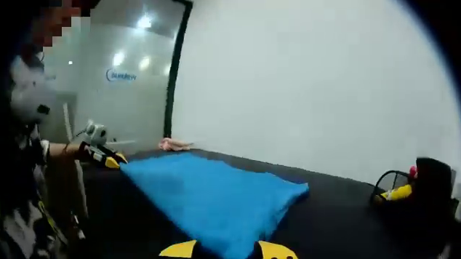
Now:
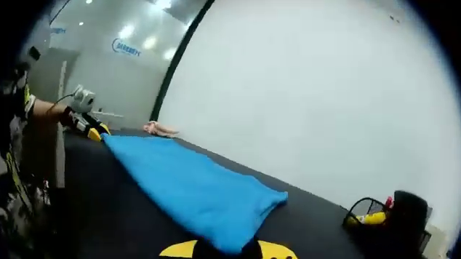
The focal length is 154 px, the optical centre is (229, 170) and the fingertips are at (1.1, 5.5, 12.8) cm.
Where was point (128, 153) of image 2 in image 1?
[145, 176]
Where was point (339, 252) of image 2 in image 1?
[364, 235]
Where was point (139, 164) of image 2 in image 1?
[156, 186]
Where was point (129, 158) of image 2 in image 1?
[146, 181]
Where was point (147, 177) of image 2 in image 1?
[163, 197]
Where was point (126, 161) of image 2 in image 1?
[144, 185]
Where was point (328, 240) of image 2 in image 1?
[352, 224]
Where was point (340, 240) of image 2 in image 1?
[366, 221]
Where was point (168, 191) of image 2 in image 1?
[185, 211]
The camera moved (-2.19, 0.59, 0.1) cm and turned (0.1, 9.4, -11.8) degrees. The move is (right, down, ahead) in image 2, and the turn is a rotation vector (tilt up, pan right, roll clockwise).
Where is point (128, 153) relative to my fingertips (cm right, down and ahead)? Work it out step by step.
Match in image 1: (145, 176)
Lens distortion: too large to triangulate
Depth by eye ≈ 25.6 cm
Right of the camera ≈ -20.1 cm
Down from the camera ≈ -3.5 cm
Offset = (right, down, depth) − fingertips = (-20.1, -3.5, 25.6) − (1.1, 5.5, 12.8) = (-21.2, -9.0, 12.8) cm
Would closing now pinch that exact spot? no
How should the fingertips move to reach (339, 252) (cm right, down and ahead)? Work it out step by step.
Match in image 1: (364, 235)
Lens distortion: too large to triangulate
Depth by eye ≈ 17.2 cm
Right of the camera ≈ 17.7 cm
Down from the camera ≈ 13.1 cm
Offset = (right, down, depth) − fingertips = (17.7, 13.1, 17.2) − (1.1, 5.5, 12.8) = (16.6, 7.6, 4.4) cm
Would closing now pinch that exact spot? no
